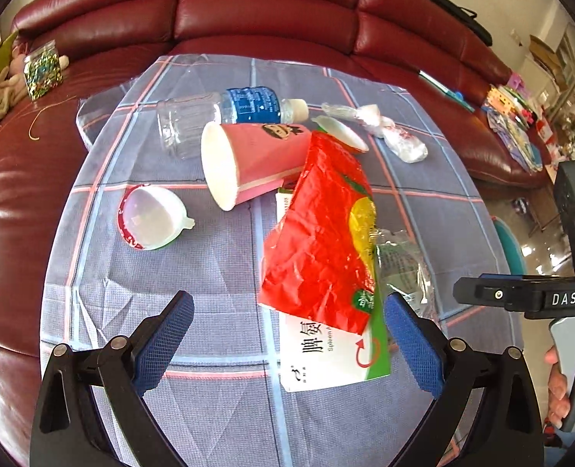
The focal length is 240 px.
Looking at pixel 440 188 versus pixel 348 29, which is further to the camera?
pixel 348 29

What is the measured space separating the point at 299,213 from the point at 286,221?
1.0 cm

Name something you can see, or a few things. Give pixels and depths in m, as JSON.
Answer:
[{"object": "red wrapper", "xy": [320, 241], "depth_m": 0.142}, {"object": "worktop", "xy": [225, 422], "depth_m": 0.123}]

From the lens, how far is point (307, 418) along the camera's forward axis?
13.4 centimetres

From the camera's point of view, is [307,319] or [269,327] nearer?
[307,319]

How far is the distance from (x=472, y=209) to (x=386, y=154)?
0.17 metres

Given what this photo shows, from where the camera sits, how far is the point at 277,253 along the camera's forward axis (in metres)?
0.13

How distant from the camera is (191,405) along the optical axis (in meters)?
0.12

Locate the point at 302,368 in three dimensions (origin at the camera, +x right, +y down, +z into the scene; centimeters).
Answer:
(0.9, 8.1, 12.6)

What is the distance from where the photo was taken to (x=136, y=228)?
0.16m

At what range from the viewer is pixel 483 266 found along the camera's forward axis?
0.24 metres

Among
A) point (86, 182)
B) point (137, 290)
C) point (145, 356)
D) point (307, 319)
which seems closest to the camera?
point (145, 356)

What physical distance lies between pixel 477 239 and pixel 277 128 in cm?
30.7

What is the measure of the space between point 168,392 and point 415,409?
205 millimetres

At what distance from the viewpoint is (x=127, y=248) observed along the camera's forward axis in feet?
0.54

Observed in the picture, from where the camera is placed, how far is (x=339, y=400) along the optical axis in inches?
5.69

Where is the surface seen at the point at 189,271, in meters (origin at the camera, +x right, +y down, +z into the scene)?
(-0.075, 0.029, 0.169)

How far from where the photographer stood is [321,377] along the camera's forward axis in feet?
0.41
